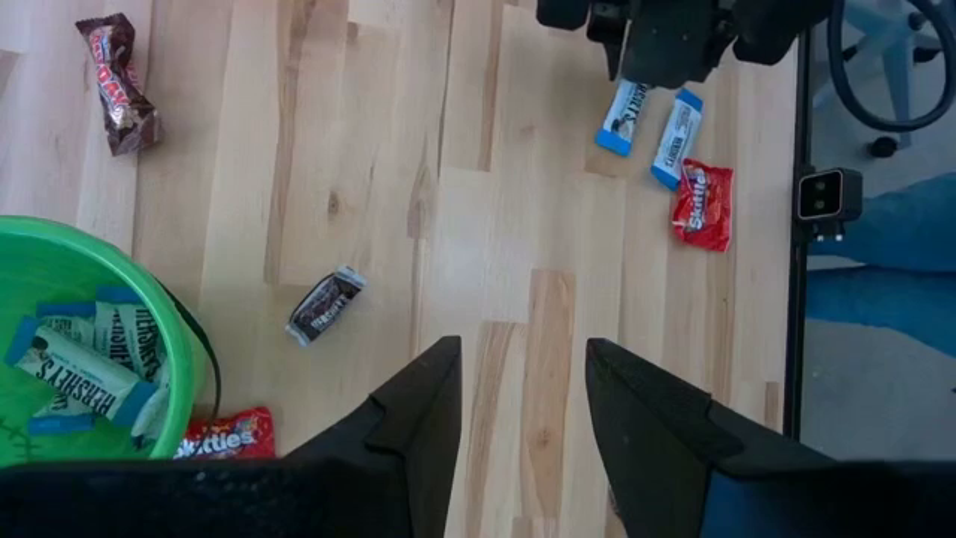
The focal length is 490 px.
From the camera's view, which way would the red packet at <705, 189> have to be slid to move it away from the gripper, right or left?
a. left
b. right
b
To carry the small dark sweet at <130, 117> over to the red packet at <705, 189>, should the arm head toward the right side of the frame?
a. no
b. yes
b
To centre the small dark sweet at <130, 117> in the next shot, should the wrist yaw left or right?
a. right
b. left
b
